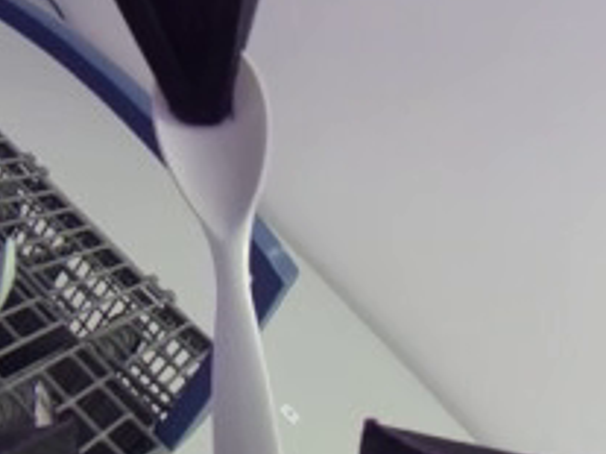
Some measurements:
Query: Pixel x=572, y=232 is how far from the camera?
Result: The depth is 700 mm.
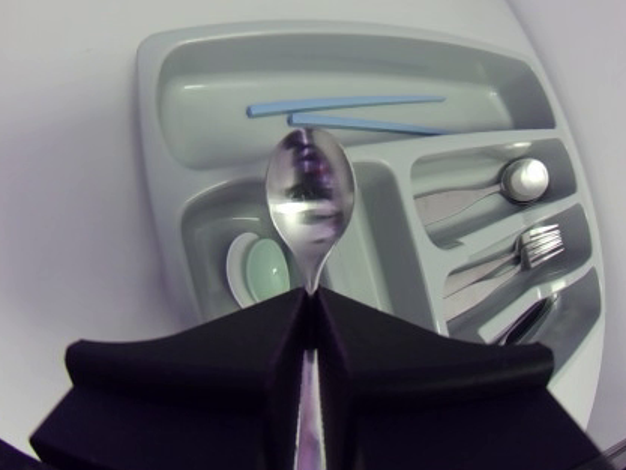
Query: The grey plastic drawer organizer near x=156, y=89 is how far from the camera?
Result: The depth is 140 mm.
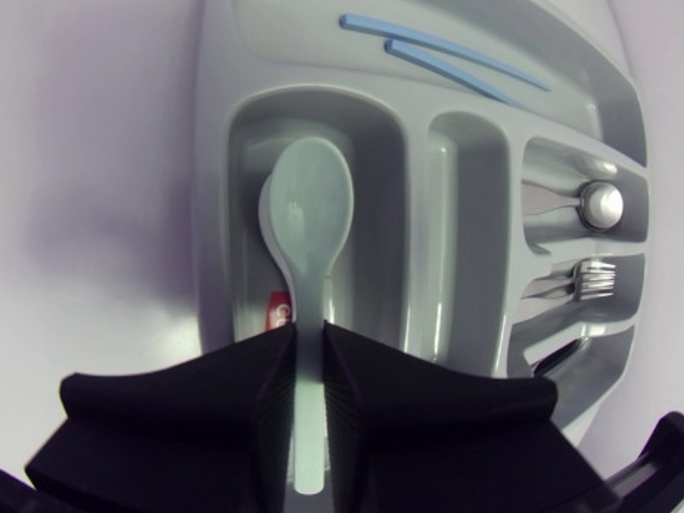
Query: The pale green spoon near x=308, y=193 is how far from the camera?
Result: The depth is 99 mm.
